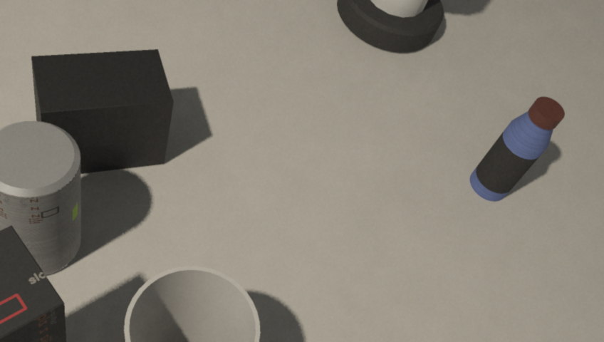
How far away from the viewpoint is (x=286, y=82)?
0.75 m

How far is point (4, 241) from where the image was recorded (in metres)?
0.39

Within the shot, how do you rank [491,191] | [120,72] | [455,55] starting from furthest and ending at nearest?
[455,55], [491,191], [120,72]

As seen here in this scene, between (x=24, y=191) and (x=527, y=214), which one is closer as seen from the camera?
(x=24, y=191)

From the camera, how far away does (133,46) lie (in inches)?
28.54

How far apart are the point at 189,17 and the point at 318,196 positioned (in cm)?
26.4

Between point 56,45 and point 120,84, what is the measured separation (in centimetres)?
16.9

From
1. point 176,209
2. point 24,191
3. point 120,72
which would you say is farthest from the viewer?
point 176,209

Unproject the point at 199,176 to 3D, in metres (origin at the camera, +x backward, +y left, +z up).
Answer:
(-0.648, 0.097, -0.005)

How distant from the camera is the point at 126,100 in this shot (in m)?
0.56

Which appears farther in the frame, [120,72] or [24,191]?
[120,72]

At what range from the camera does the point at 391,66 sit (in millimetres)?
809

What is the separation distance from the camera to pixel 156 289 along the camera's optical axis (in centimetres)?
46.0

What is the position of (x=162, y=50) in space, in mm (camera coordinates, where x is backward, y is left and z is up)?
(-732, 149, 128)

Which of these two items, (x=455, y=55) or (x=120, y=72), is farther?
(x=455, y=55)

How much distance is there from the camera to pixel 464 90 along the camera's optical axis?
2.681ft

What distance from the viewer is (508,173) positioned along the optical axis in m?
0.69

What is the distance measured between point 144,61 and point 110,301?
0.20m

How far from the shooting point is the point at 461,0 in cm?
92.3

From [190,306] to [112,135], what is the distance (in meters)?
0.18

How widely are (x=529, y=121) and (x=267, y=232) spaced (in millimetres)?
267

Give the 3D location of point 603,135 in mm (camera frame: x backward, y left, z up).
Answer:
(-832, -366, 44)

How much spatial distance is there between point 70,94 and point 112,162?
0.09 metres
